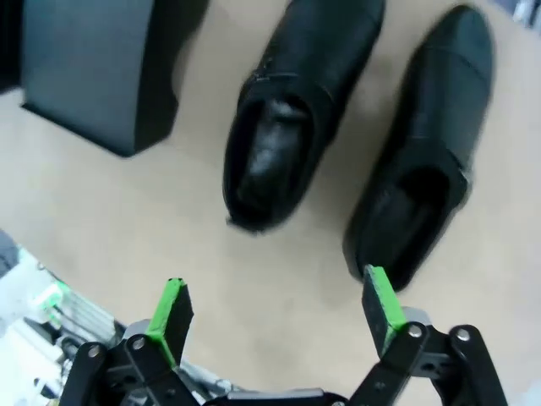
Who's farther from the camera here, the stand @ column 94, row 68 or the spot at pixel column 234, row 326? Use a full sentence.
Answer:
Between the stand @ column 94, row 68 and the spot at pixel column 234, row 326, the more distant from the lens is the spot at pixel column 234, row 326.
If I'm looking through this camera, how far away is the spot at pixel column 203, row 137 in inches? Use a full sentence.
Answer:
From where the picture was taken, the spot at pixel column 203, row 137 is about 12.3 inches away.
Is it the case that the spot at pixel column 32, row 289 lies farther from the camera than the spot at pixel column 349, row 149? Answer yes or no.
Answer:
yes
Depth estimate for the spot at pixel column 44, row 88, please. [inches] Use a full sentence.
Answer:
Along the camera's viewing axis, the spot at pixel column 44, row 88 is 10.4 inches out.
